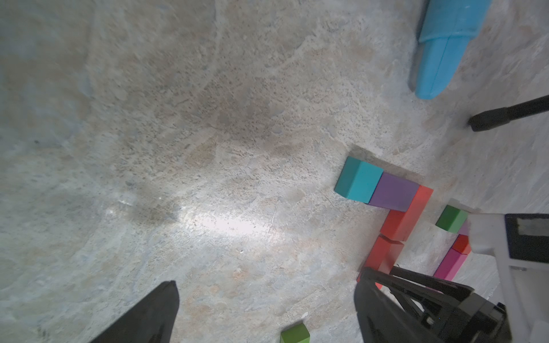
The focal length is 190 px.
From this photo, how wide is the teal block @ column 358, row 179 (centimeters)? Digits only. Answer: 3.1
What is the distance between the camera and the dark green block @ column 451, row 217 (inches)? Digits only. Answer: 9.6
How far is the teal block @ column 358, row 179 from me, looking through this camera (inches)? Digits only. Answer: 5.8
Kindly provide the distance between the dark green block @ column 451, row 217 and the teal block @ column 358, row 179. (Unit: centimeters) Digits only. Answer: 19.5
